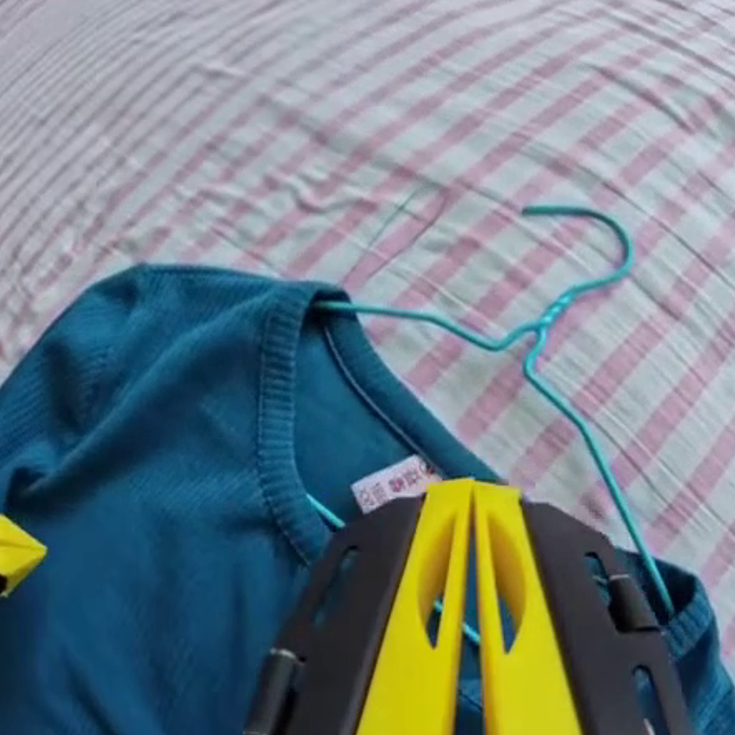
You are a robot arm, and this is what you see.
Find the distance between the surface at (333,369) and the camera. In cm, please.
26.4
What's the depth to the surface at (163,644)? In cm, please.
21.9
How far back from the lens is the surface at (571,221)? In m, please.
0.277
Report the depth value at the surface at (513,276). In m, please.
0.269
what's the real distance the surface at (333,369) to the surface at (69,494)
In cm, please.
18.6
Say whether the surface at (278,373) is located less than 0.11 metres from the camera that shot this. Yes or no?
no
